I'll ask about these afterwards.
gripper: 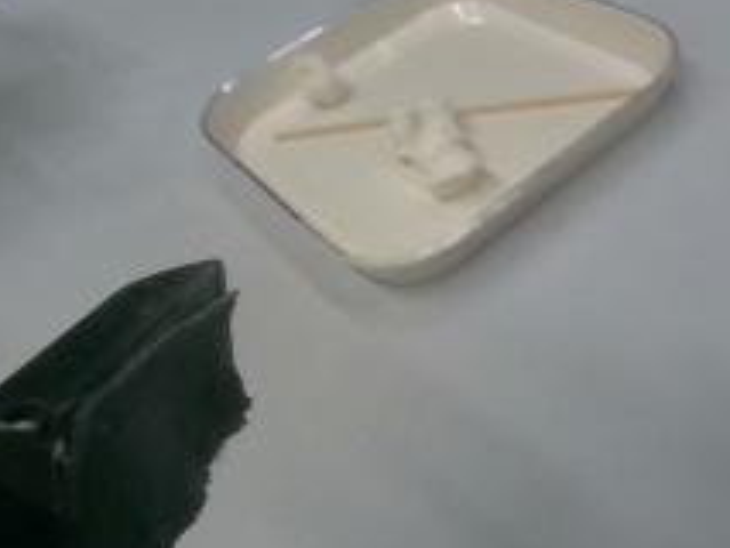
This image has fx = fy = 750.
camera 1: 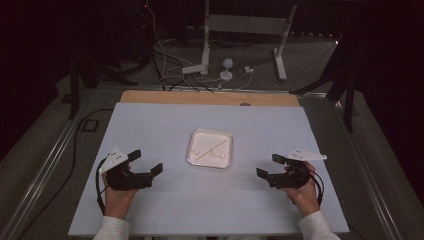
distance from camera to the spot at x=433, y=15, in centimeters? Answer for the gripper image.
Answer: 34.7 cm.
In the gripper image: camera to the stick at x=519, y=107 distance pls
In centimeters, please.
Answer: 28.4 cm.
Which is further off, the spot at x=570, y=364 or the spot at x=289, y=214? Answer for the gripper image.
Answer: The spot at x=289, y=214.
